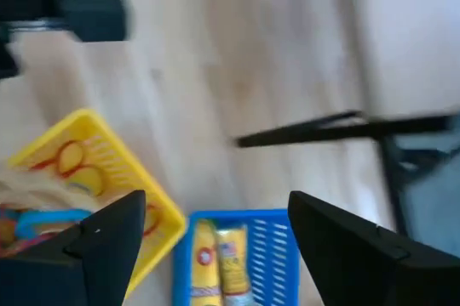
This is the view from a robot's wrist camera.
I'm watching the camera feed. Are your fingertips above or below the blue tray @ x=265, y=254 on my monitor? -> above
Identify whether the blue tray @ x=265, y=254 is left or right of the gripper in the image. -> right
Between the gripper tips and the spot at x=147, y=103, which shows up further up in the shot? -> the spot at x=147, y=103
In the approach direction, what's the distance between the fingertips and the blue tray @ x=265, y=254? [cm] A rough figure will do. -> roughly 12 cm
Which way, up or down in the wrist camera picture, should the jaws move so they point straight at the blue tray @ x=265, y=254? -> down
